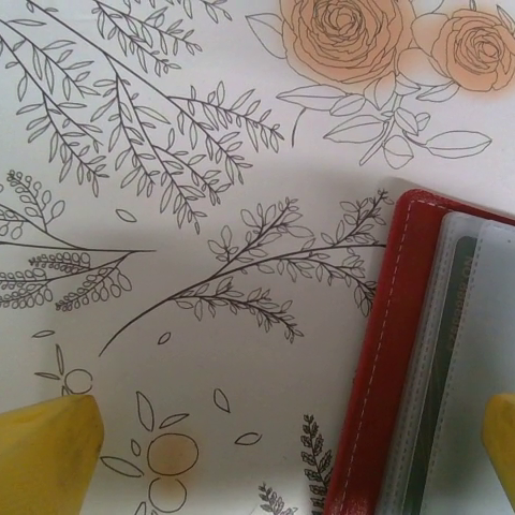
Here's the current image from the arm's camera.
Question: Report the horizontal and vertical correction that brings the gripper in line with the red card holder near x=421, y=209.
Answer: right by 0.031 metres, up by 0.034 metres

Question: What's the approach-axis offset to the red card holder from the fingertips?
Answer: about 0.038 metres

